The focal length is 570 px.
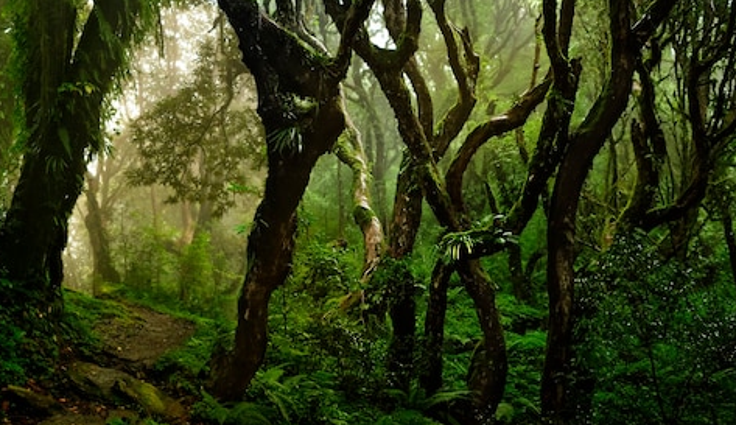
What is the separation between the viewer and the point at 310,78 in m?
5.46

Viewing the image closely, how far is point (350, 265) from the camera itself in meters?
8.35

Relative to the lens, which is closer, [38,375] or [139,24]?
[38,375]

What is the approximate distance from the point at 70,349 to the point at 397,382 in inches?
161

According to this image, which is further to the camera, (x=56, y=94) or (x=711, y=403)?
(x=56, y=94)

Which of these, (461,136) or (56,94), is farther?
(461,136)

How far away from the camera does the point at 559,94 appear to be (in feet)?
20.9

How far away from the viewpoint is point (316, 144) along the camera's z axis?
545 centimetres

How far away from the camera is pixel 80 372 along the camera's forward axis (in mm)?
6113

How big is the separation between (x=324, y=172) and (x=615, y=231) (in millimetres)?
14104

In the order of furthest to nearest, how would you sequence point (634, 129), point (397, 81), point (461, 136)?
point (461, 136) → point (634, 129) → point (397, 81)

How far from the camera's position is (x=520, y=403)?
7.85 m

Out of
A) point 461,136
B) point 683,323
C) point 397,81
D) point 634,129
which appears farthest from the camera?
point 461,136

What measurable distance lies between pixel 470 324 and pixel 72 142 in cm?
731

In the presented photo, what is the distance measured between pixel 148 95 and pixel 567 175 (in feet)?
86.8

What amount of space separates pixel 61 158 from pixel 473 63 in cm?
579

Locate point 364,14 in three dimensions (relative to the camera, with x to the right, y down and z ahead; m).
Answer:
(-0.03, -1.77, 5.10)

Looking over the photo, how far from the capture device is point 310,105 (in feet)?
17.8

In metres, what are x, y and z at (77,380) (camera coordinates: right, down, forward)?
(-3.06, 1.77, 5.88)

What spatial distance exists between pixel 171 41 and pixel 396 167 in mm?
11926

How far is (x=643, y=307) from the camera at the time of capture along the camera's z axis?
211 inches

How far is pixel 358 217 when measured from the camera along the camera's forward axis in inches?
363

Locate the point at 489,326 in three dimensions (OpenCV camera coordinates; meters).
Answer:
(1.43, 1.34, 6.87)
